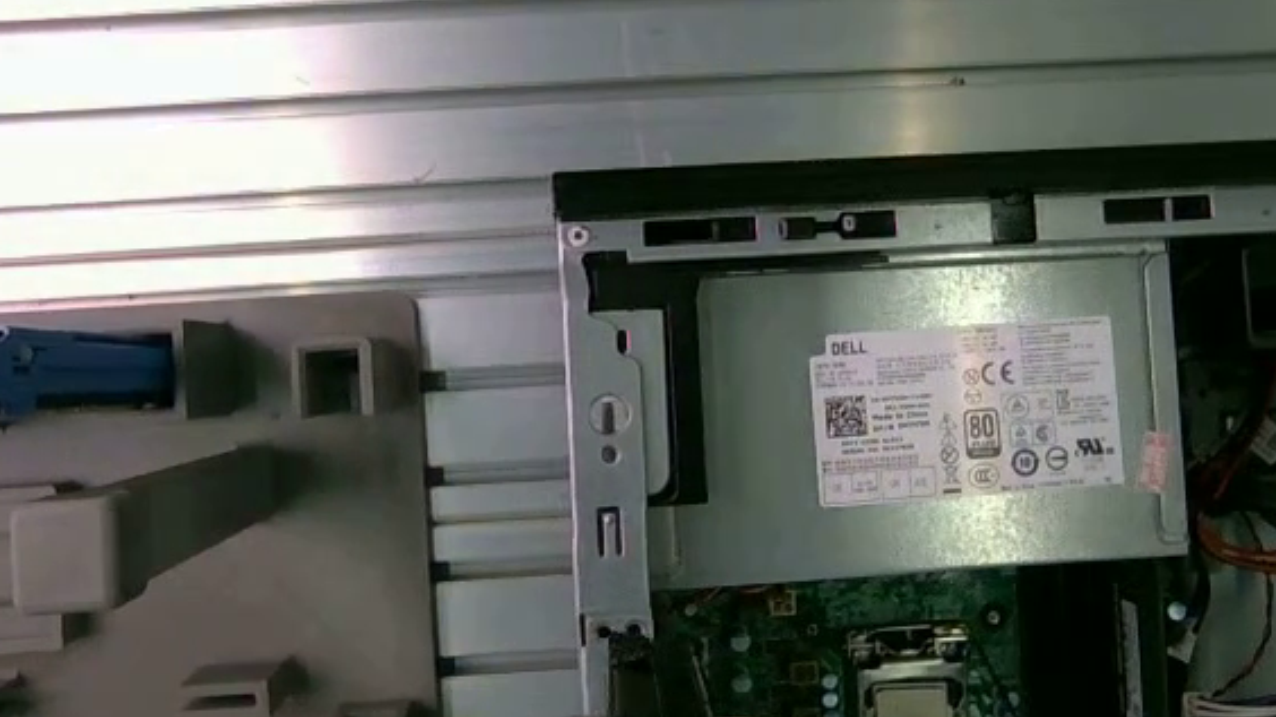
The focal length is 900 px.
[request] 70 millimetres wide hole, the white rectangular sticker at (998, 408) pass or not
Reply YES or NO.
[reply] YES.
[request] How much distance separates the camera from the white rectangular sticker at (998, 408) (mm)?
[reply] ~222 millimetres.
